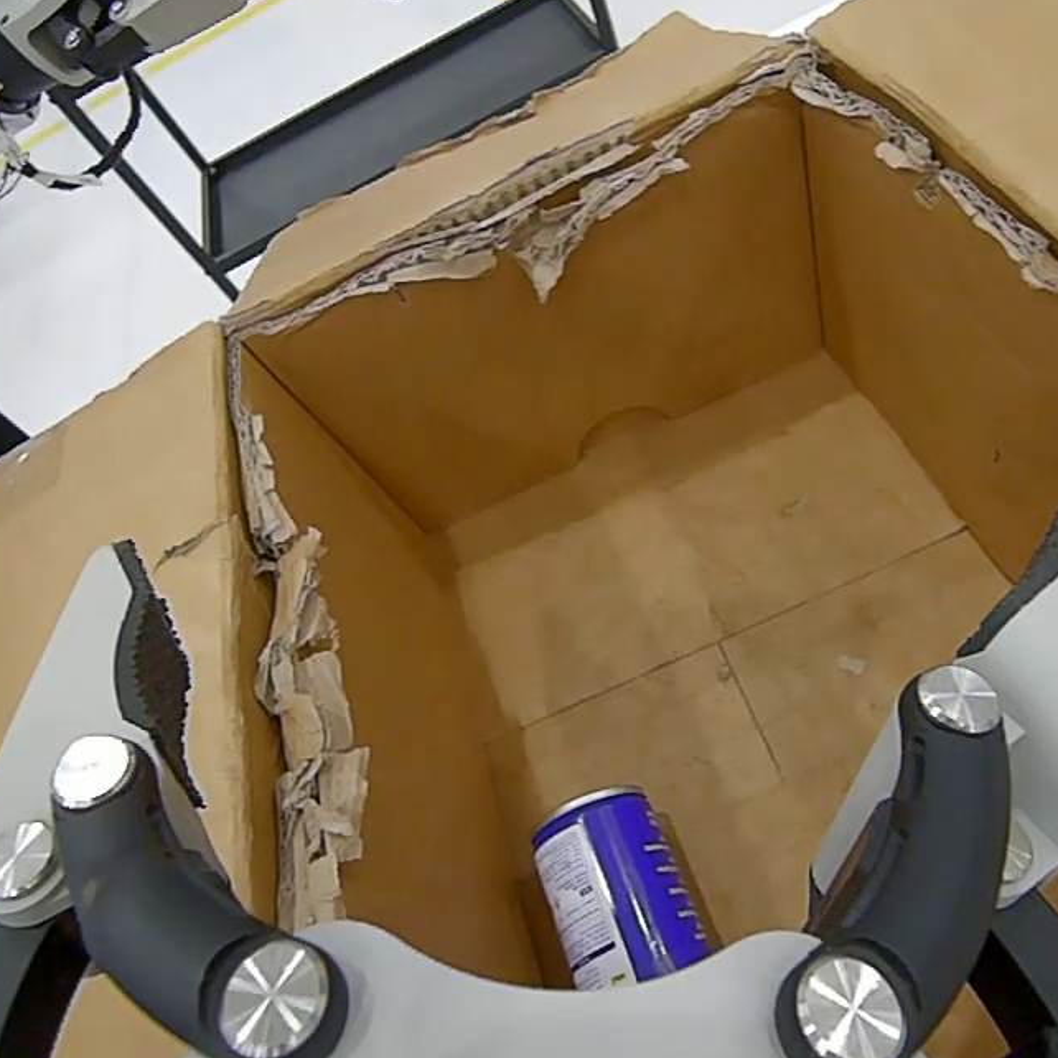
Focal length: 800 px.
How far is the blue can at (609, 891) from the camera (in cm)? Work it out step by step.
Actual span ≈ 4.4 cm
Edges: (551, 915), (679, 863)
Apparent span = sqrt((679 - 551)^2 + (915 - 863)^2) = 138 px
Distance from the camera = focal length * actual span / apparent span = 800 * 4.4 / 138 = 25.5 cm
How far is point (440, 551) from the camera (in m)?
0.394
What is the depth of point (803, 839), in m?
0.279
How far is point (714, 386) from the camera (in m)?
0.376
